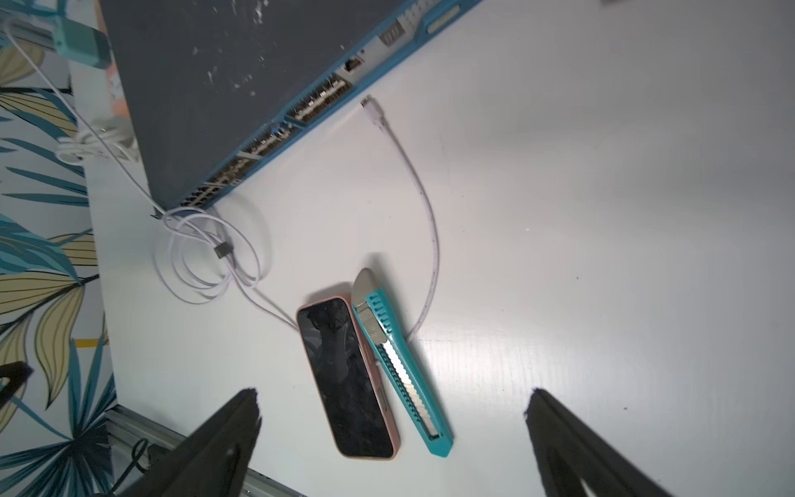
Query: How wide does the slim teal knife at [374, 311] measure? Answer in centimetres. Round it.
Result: 3 cm
